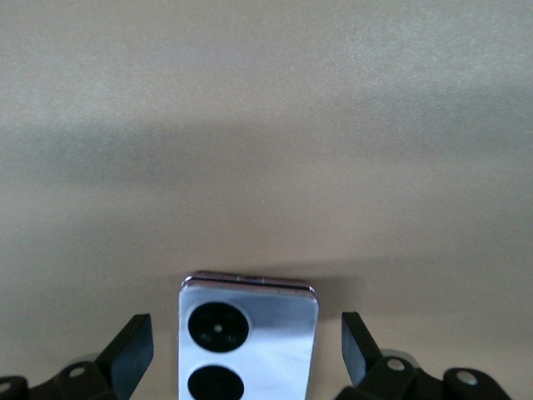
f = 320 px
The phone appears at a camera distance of 16.7 centimeters.
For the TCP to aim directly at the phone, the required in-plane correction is 0.0 centimeters to the right and 0.6 centimeters down.
